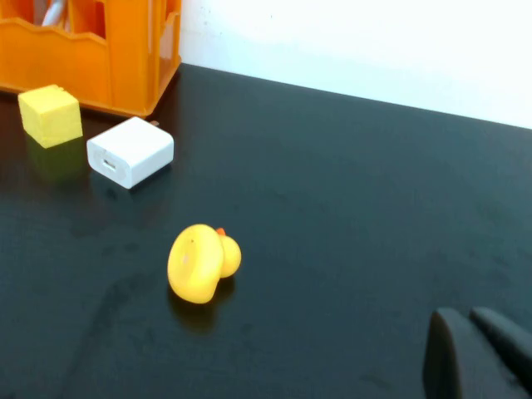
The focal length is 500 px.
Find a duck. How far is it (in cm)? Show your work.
Pixel: (204, 257)
Opposite edges: (172, 291), (226, 232)
Span in the image = sqrt((226 - 172)**2 + (291 - 232)**2) = 80 px
True span ~ 5.6 cm
Depth = focal length * true span / span in the image = 500 * 5.6 / 80 = 35.0 cm
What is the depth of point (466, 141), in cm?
57.3
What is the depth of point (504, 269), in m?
0.42
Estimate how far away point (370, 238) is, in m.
0.42
